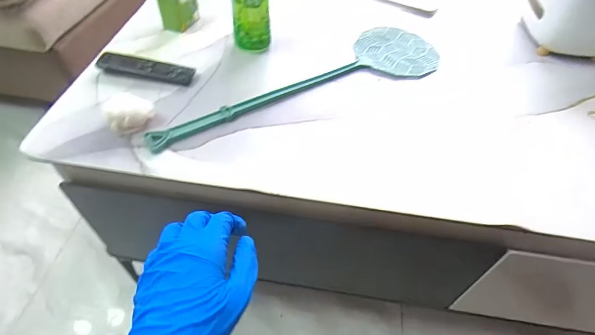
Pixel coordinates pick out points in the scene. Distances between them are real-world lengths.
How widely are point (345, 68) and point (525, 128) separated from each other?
29.2 cm

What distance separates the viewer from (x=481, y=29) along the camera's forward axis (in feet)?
2.374

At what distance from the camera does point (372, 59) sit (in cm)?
62.6

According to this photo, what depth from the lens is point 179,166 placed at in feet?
1.527

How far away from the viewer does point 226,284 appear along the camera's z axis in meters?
0.261

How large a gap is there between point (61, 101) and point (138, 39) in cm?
18.6

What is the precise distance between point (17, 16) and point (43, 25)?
0.171 feet

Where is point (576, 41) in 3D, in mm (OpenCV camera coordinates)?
(485, -220, 624)

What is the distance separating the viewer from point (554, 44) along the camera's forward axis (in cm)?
65.0

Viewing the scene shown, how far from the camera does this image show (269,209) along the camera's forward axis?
60.0 centimetres

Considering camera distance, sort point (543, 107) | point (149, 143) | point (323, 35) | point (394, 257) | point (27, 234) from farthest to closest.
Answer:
1. point (27, 234)
2. point (394, 257)
3. point (323, 35)
4. point (543, 107)
5. point (149, 143)

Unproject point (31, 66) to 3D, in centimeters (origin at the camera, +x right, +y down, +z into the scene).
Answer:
(-102.6, -39.1, 138.6)

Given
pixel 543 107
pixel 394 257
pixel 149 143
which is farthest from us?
pixel 394 257

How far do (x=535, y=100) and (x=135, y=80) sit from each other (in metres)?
0.636

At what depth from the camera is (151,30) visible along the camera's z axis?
662mm

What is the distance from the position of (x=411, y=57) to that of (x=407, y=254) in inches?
15.21

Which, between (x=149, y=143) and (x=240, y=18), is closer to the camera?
(x=149, y=143)

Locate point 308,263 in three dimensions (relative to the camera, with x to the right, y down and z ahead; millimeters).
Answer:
(23, 207, 778)

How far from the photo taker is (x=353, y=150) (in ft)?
1.723

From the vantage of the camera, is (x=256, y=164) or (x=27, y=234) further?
(x=27, y=234)

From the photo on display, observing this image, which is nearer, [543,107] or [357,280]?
[543,107]

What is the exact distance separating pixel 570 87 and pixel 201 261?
660 millimetres

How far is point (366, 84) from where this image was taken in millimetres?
588
